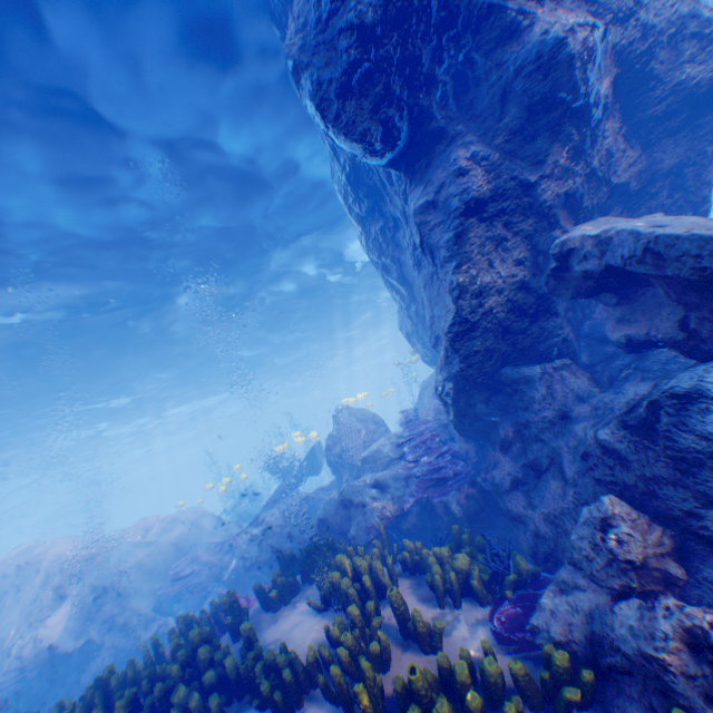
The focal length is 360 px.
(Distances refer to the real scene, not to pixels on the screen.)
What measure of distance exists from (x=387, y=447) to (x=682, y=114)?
999 cm

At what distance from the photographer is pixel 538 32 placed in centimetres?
509

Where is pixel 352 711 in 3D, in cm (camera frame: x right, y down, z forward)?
(-4, 397, 399)

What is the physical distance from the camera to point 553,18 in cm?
523

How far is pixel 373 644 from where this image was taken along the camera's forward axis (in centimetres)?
429

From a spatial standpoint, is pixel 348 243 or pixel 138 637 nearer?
pixel 138 637

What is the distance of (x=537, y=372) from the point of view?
246 inches

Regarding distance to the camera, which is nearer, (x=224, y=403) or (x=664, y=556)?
(x=664, y=556)

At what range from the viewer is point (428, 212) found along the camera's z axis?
21.0ft

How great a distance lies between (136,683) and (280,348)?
2632 cm

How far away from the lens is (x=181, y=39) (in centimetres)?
739

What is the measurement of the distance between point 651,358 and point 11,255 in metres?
15.6

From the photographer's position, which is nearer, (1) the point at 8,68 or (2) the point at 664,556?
(2) the point at 664,556

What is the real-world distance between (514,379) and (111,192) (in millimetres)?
11459

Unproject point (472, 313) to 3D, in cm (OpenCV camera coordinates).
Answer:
(200, -74, 612)

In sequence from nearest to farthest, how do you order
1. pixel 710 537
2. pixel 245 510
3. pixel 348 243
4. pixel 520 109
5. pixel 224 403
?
pixel 710 537
pixel 520 109
pixel 348 243
pixel 245 510
pixel 224 403

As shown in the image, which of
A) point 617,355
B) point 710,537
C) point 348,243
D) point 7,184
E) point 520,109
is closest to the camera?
point 710,537

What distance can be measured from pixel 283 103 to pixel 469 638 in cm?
1217

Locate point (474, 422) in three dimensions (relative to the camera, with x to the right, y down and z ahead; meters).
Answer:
(2.41, 1.36, 7.32)

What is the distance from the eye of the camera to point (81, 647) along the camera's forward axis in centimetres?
1203

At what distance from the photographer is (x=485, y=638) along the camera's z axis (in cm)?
405

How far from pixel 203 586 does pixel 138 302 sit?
11.7 metres

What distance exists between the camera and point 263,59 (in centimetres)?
845
